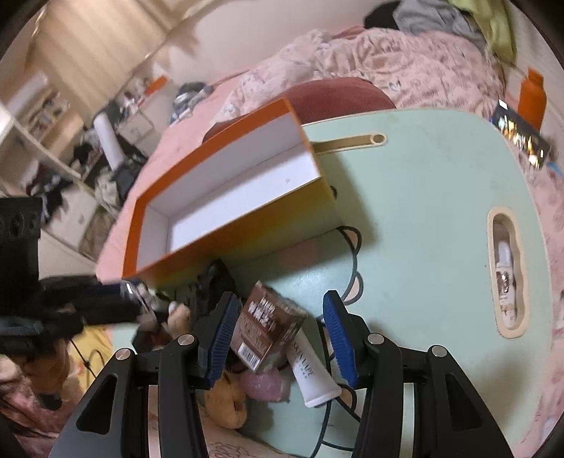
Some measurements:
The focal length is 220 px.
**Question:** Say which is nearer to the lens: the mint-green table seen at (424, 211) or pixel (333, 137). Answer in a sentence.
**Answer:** In this photo, of the mint-green table seen at (424, 211) and pixel (333, 137), the one closer to the camera is the mint-green table seen at (424, 211).

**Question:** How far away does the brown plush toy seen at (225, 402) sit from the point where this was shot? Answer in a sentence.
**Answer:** Measured from the camera, the brown plush toy seen at (225, 402) is 125 millimetres away.

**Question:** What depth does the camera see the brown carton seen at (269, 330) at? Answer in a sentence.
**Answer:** The image puts the brown carton seen at (269, 330) at a depth of 137 millimetres.

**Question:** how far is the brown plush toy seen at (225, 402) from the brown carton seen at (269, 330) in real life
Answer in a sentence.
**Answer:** Going straight from the brown carton seen at (269, 330) to the brown plush toy seen at (225, 402) covers 72 millimetres.

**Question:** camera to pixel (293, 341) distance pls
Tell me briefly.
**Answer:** The z-distance from the camera to pixel (293, 341) is 146 millimetres.

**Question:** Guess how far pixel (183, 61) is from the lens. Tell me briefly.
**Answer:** In camera coordinates, pixel (183, 61) has a depth of 1094 millimetres.

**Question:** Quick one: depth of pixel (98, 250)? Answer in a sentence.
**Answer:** The distance between the camera and pixel (98, 250) comes out to 1496 millimetres.

